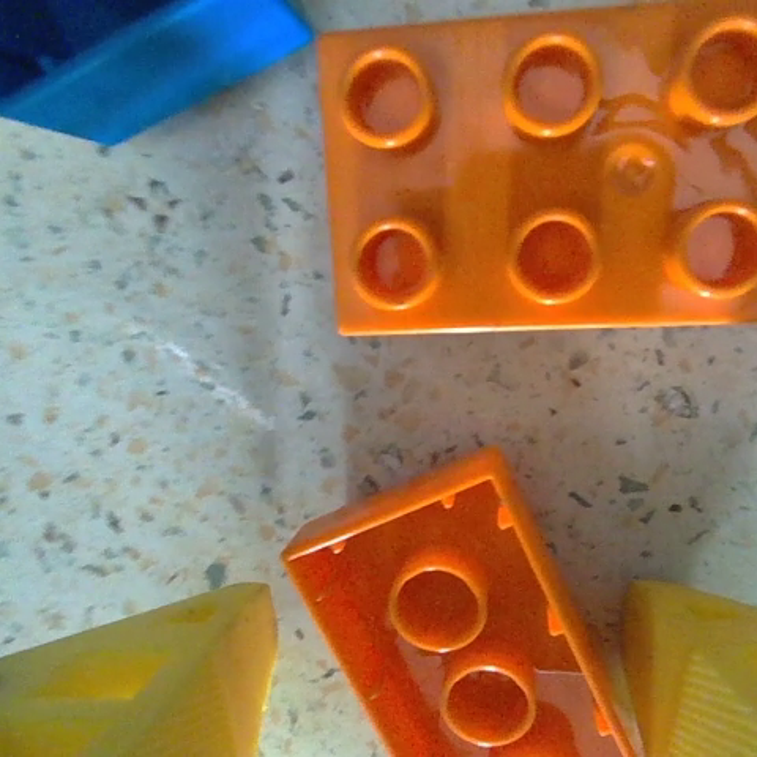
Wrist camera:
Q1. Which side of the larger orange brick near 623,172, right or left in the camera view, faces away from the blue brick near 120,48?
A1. right

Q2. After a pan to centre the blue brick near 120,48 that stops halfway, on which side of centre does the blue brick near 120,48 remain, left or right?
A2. left

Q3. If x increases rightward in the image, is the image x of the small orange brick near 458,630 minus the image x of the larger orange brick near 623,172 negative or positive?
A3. negative

